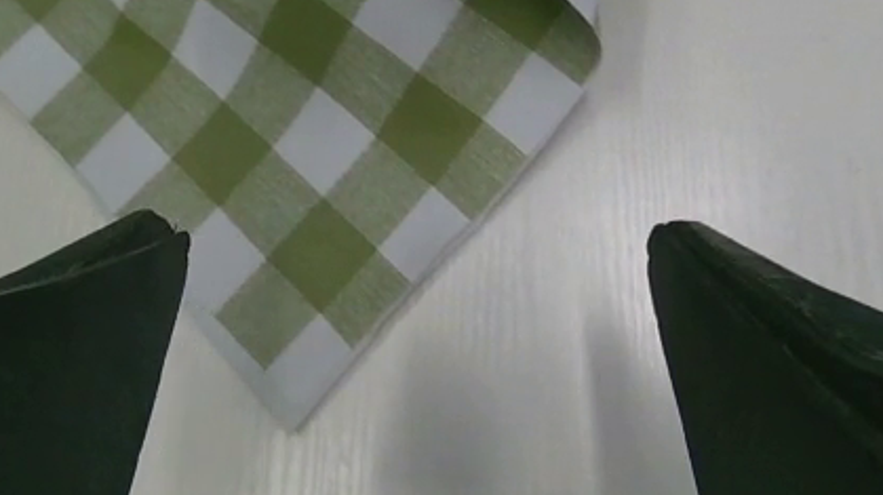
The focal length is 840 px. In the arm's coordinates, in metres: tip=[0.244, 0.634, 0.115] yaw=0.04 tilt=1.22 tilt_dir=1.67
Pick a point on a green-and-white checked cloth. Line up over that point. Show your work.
Green-and-white checked cloth: at (285, 11)
Spot straight below the gripper: (468, 309)
Error right in the picture ≈ -0.051 m
Error up in the picture ≈ 0.083 m
Picture right, in the arm's axes = (cos(yaw), sin(yaw)) = (cos(0.04), sin(0.04)) = (0.999, 0.040)
Picture up, in the arm's axes = (-sin(yaw), cos(yaw)) = (-0.040, 0.999)
Move = error right × picture right + error up × picture up = -0.051 × (0.999, 0.040) + 0.083 × (-0.040, 0.999) = (-0.054, 0.081) m
Target = tip + move = (0.244, 0.634) + (-0.054, 0.081) = (0.190, 0.715) m
Distance to move = √((-0.054)² + 0.081²) = 0.097 m
Lined up already (within 0.02 m)? 0.097 ≥ 0.02, so no
